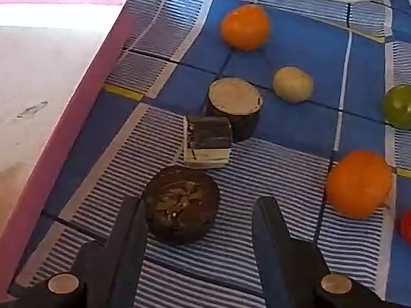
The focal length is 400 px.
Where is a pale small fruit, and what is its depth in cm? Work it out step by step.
Pixel: (293, 83)
Endpoints: (274, 73), (310, 97)
Span in pixels = √((310 − 274)² + (97 − 73)²) = 43 px
Physical span ≈ 3.2 cm
Distance from the camera = focal length × physical span ÷ span in pixels = 400 × 3.2 ÷ 43 = 29.8 cm
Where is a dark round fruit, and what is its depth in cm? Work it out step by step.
Pixel: (182, 203)
Endpoints: (142, 196), (216, 214)
Span in pixels = √((216 − 142)² + (214 − 196)²) = 76 px
Physical span ≈ 3.8 cm
Distance from the camera = focal length × physical span ÷ span in pixels = 400 × 3.8 ÷ 76 = 20.0 cm
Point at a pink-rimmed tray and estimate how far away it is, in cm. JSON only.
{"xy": [71, 102], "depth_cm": 22.7}
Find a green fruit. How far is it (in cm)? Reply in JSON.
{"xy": [404, 106], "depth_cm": 25.6}
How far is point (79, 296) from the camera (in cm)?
7.3
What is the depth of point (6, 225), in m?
0.163
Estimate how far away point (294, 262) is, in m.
0.083
